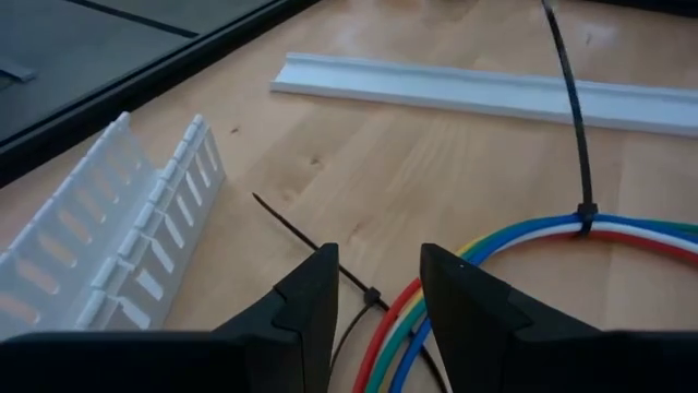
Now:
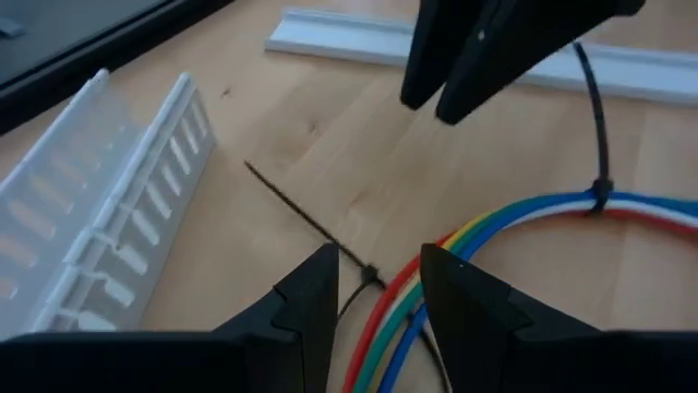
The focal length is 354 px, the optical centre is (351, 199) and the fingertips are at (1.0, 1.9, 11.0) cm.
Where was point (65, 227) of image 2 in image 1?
[86, 257]
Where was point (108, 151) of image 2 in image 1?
[126, 186]
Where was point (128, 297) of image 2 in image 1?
[144, 321]
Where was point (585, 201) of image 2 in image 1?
[571, 224]
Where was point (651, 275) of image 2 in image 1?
[639, 293]
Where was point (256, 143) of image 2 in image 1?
[263, 176]
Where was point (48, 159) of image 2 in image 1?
[74, 195]
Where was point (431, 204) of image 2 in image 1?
[428, 230]
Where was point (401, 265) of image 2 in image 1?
[403, 287]
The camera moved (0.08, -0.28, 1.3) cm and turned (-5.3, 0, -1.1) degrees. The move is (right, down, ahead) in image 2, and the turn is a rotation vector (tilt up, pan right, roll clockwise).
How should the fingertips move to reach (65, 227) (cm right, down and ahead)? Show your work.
Match in image 1: (86, 257)
Lens distortion: small
Without the rotation = (86, 257) rotated by (5.3, 0, 1.1) degrees = (88, 219)
Shift in x = 88 - 65 = 23 px
Pixels from centre = 88 - 351 = -263 px
Depth = (focal length · move right - pixels from centre · move ahead) / shift = (354 · 0.08 - (-263) · 1.3) / 23 = (28.32 - (-341.9)) / 23 = 370.22 / 23 = 16.1 cm
Right of the camera ≈ -13.2 cm
Down from the camera ≈ 1.3 cm
From the fingertips = (right, down, depth) - fingertips = (-13.2, 1.3, 16.1) - (1.0, 1.9, 11.0) = (-14.2, -0.6, 5.1) cm
Between the fingers? no
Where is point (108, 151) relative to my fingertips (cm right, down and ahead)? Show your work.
Match in image 1: (126, 186)
Lens distortion: small
Without the rotation = (126, 186) rotated by (5.3, 0, 1.1) degrees = (125, 149)
Shift in x = 125 - 108 = 17 px
Pixels from centre = 125 - 351 = -226 px
Depth = (focal length · move right - pixels from centre · move ahead) / shift = (354 · 0.08 - (-226) · 1.3) / 17 = (28.32 - (-293.8)) / 17 = 322.12 / 17 = 18.9 cm
Right of the camera = (x - centre x) · depth / focal length = (108 - 351) · 18.9 / 354 = -13.0 cm
Down from the camera = (y - centre y) · depth / focal length = (151 - 199) · 18.9 / 354 = -2.6 cm
From the fingertips = (right, down, depth) - fingertips = (-13.0, -2.6, 18.9) - (1.0, 1.9, 11.0) = (-14.0, -4.5, 7.9) cm
Between the fingers? no
